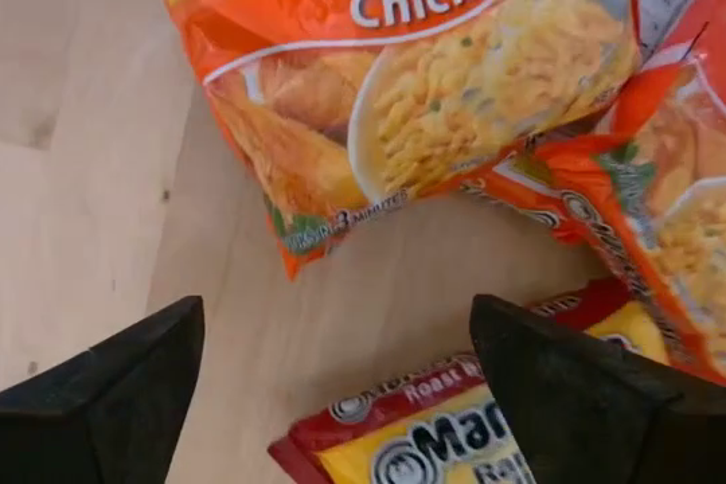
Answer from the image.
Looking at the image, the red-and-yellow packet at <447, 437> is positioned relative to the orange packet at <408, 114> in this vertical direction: down.
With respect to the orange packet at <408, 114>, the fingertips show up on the left side of the frame.
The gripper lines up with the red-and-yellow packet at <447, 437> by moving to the right.
